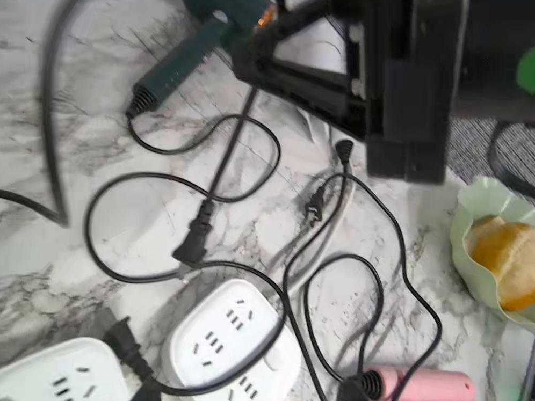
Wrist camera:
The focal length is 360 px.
After a quarter turn clockwise of the image, which of the white socket block located at (222, 333) or the black plug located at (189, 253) lies closer to the left edge? Return JSON.

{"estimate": "the white socket block"}

Which side of the black plug is its near side to the gripper, left or right, as the camera sees it? Return JSON.

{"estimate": "right"}

With a gradient filter shading the upper part of the frame, which of the black plug or the white socket block located at (222, 333) receives heavier shading? Return JSON.

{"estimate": "the black plug"}

